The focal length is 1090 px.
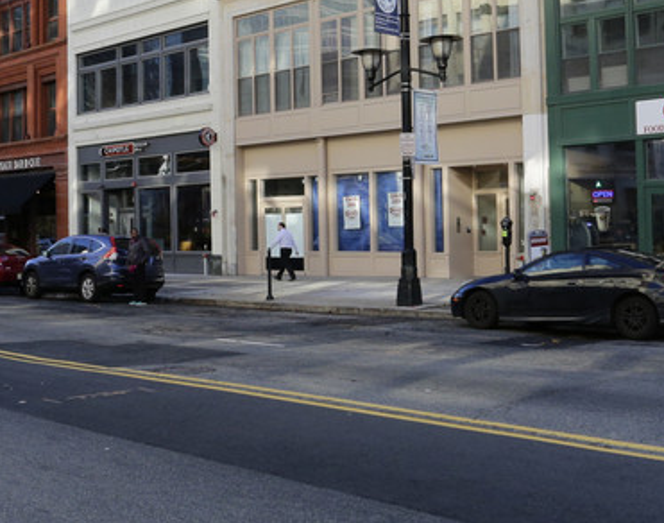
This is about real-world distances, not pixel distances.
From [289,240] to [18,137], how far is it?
67.4 feet

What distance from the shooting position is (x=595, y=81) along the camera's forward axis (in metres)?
24.9

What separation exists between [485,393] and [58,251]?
18.2 m

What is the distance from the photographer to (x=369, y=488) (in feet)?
23.6

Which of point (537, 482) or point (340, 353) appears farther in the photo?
point (340, 353)

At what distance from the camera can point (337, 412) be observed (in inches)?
392

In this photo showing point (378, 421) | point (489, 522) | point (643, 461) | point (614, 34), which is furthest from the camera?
point (614, 34)

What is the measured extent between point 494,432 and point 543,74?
18.1 meters

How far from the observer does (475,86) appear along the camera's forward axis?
89.3 ft

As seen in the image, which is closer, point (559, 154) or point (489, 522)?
point (489, 522)

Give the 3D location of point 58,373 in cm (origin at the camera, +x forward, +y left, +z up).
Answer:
(1282, 318, -128)

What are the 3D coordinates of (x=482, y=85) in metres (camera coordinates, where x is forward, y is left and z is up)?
(27.05, -3.73, 4.40)

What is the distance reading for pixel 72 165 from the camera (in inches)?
1615

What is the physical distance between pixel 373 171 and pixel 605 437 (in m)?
21.5

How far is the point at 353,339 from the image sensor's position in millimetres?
16468

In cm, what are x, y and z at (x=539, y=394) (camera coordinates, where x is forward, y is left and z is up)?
(1090, -200, -126)

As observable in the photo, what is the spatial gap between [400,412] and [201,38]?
27.2m

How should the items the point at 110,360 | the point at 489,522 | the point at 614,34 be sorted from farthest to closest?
the point at 614,34, the point at 110,360, the point at 489,522

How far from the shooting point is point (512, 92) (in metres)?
26.3

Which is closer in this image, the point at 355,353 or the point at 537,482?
the point at 537,482

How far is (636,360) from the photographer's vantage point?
44.6ft

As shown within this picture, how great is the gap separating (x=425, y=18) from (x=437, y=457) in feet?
71.2

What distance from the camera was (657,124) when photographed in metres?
23.8
